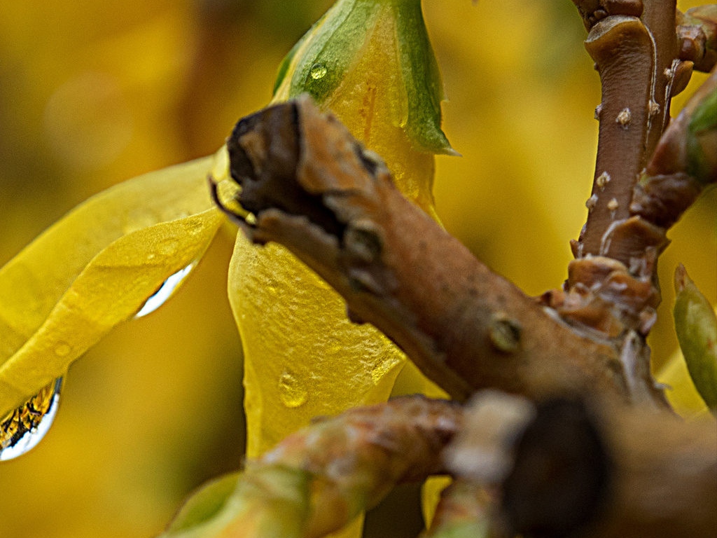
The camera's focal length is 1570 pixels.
Seen from the camera, the small water bead at x=20, y=426 lies at a depth of 6.2 centimetres.
The elongated yellow petal at x=2, y=344 sits 6.1 centimetres from the camera.
The brown branch at x=407, y=264 lies at roughly 4.5 centimetres from the camera.
